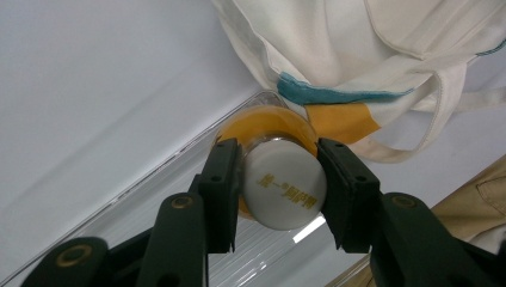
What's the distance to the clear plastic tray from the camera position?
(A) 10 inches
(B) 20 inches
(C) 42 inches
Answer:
A
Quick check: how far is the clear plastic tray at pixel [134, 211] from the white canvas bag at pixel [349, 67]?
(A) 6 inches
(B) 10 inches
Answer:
B
